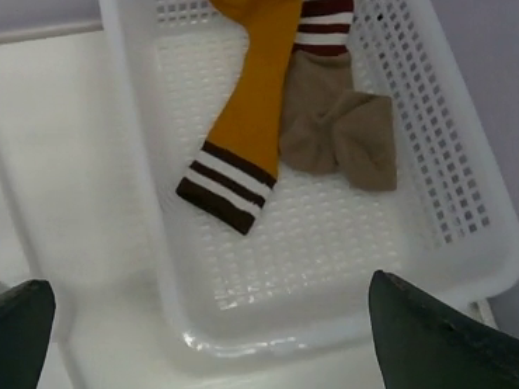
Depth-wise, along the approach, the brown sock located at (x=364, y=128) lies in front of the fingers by 28.7 cm.
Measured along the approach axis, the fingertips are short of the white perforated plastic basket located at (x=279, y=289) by 17.1 cm.
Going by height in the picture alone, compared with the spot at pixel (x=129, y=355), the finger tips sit higher.
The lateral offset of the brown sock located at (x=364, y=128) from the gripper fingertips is 12.4 cm right.
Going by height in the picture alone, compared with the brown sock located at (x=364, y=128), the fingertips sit lower.
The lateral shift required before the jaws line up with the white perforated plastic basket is 4.9 cm right.
